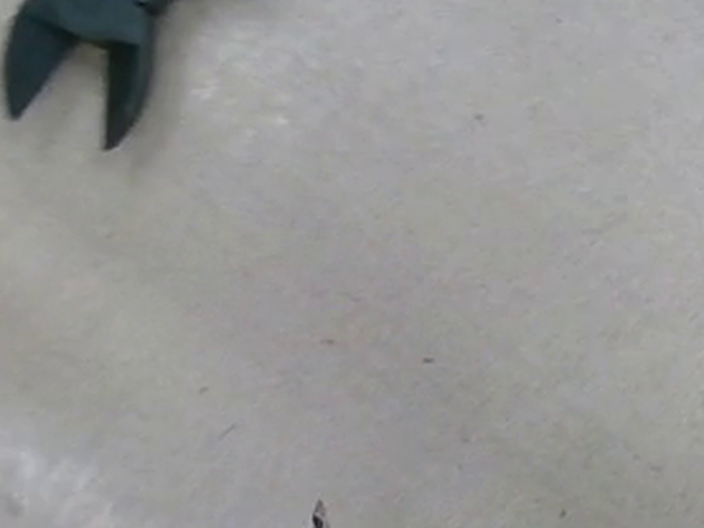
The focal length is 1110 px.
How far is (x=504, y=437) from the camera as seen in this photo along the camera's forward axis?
216 mm

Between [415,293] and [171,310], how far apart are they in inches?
1.96

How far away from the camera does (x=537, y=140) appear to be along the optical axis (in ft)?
0.72

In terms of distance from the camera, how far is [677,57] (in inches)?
8.50

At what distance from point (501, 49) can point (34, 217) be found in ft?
0.33

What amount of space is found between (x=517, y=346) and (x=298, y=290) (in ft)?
0.15

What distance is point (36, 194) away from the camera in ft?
0.76

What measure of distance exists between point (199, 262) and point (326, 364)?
33 millimetres

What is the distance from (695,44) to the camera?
0.708 ft

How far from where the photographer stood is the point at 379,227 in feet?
0.73

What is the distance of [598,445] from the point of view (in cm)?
21.3

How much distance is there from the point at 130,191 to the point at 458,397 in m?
0.08

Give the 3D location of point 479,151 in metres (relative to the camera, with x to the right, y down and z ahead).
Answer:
(0.025, -0.021, 0.220)

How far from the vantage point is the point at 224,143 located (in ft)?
0.74

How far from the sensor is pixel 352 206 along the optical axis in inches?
8.75

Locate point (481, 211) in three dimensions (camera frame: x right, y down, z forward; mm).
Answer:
(25, -10, 219)

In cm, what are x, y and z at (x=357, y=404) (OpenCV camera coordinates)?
(0.1, 2.9, 22.0)
